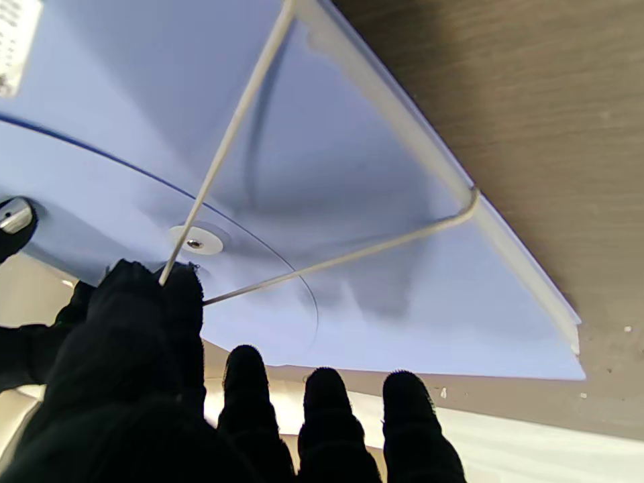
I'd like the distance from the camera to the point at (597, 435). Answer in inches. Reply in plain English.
From where the picture was taken, the point at (597, 435) is about 15.8 in away.
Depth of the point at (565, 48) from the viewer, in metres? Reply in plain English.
The point at (565, 48) sits 0.092 m from the camera.
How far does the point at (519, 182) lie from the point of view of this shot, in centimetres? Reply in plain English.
The distance between the lens and the point at (519, 182) is 12.9 cm.
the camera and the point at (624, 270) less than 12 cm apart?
no
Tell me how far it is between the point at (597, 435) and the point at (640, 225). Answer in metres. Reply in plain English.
Measured point to point, the point at (597, 435) and the point at (640, 225) are 0.370 m apart.
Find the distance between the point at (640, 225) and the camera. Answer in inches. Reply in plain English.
The camera sees the point at (640, 225) at a depth of 5.4 in.
